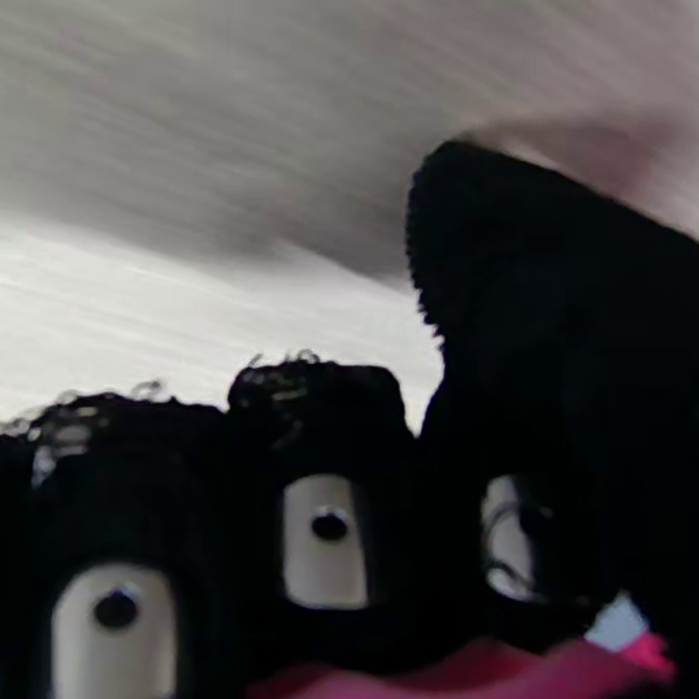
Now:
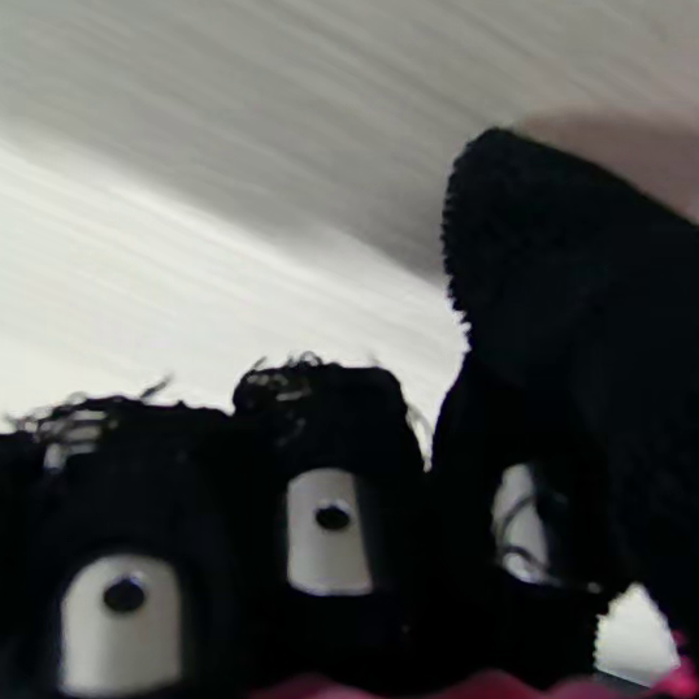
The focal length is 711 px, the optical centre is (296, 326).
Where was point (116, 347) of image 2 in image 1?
out of view
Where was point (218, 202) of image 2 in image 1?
out of view
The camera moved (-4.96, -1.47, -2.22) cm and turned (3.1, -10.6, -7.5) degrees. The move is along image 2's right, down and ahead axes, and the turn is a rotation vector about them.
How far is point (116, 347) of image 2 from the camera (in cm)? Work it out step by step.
Same point in image 1: out of view, so can't triangulate
Estimated depth ≈ 18.4 cm
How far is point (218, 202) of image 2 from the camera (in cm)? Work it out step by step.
Same point in image 1: out of view, so can't triangulate
Estimated depth ≈ 11.8 cm
